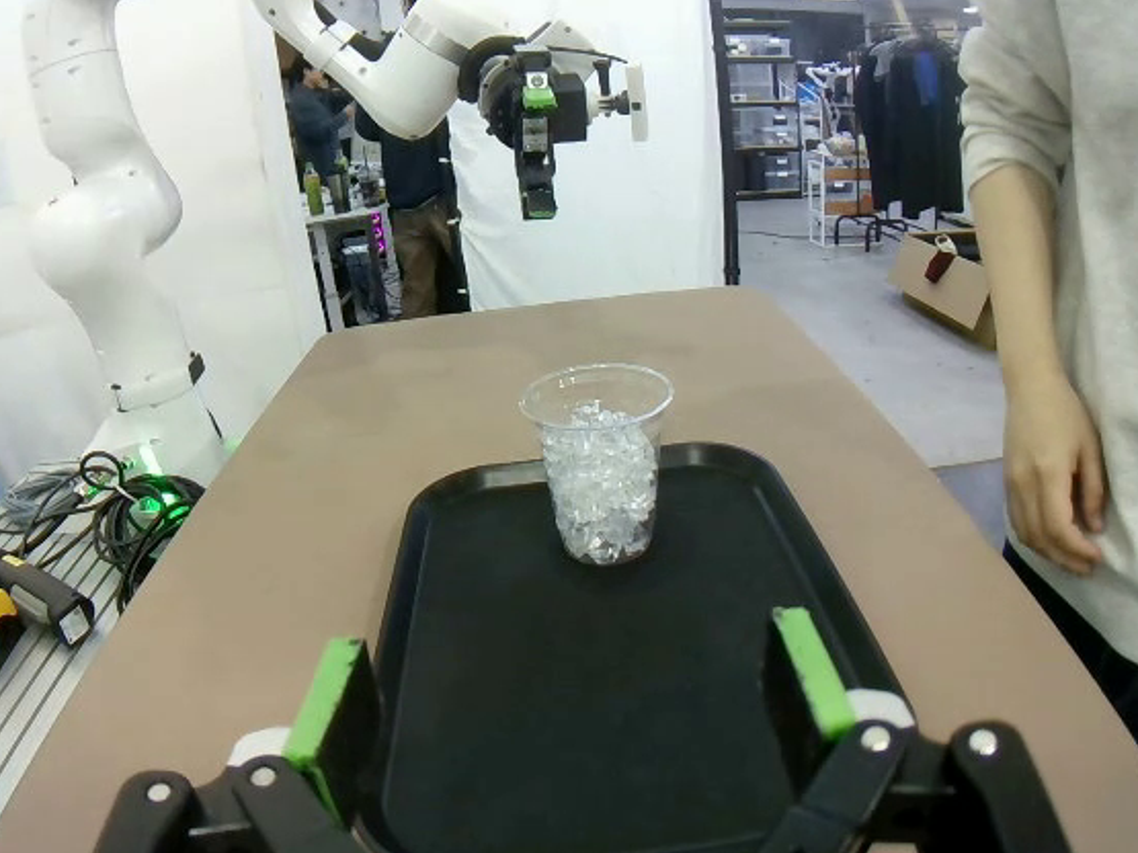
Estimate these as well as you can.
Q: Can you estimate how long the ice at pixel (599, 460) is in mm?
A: about 96 millimeters
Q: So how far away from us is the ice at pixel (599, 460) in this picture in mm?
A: about 403 millimeters
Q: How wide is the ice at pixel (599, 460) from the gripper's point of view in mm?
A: about 60 millimeters
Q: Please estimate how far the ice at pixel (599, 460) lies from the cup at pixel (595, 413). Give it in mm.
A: about 40 millimeters
